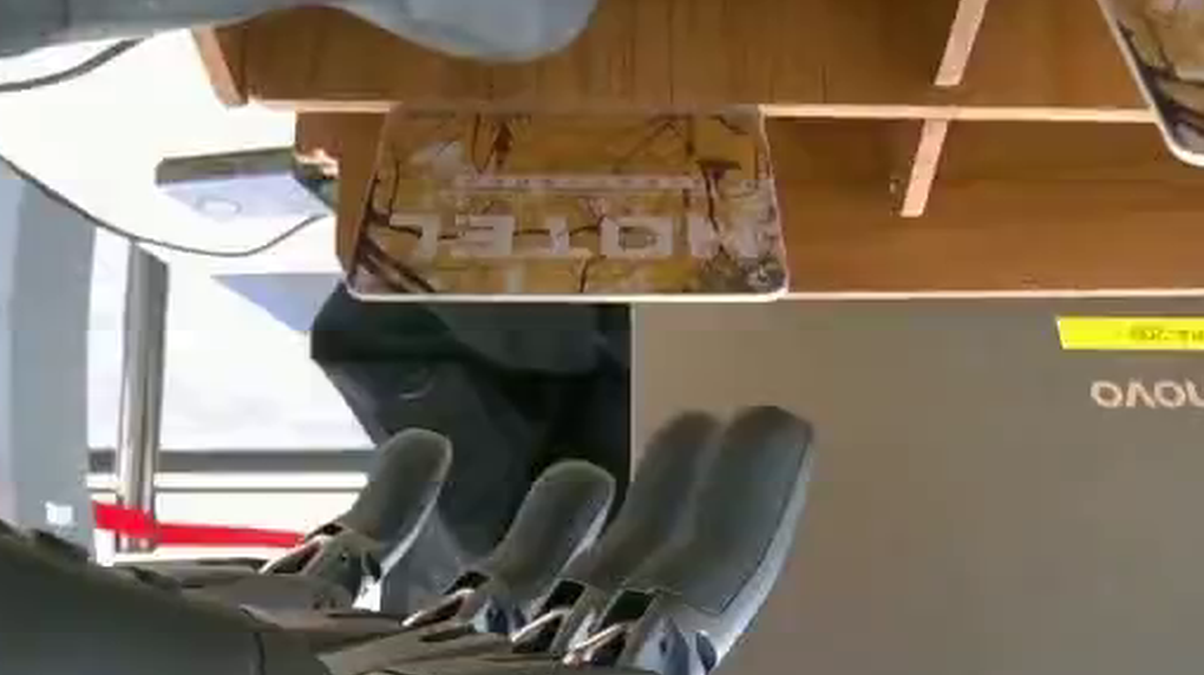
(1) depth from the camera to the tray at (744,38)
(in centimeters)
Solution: Roughly 15.1 centimeters.
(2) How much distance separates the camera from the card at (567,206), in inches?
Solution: I'd say 5.4 inches.
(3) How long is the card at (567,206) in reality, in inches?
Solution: About 2.1 inches, I think.
